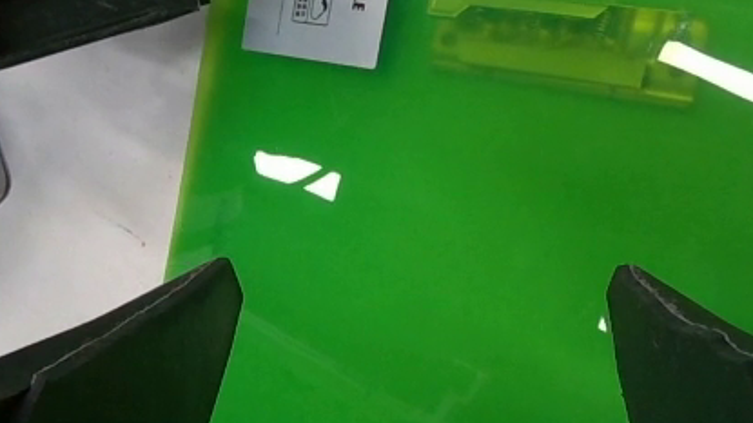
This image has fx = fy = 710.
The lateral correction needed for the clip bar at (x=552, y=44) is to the right.
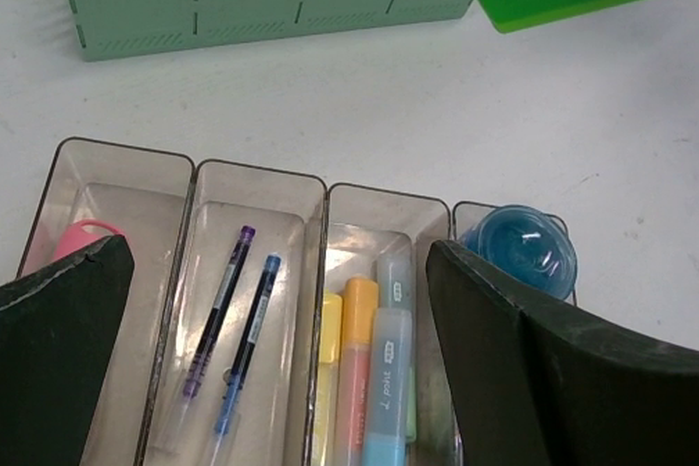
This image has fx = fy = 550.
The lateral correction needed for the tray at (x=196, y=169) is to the left.
